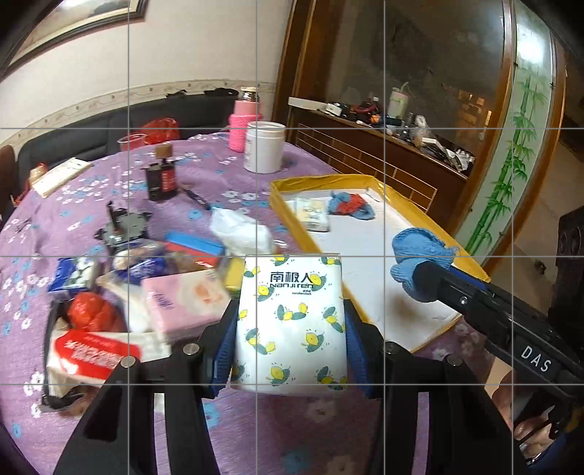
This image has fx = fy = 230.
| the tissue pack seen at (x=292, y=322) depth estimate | 10 centimeters |
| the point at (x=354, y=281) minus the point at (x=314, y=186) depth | -13 centimeters |
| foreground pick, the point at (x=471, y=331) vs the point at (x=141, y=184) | the point at (x=471, y=331) |
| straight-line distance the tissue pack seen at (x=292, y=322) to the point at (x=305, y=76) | 163 centimeters |
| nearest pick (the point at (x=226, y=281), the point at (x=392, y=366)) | the point at (x=392, y=366) |
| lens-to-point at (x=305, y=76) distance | 121 centimeters |
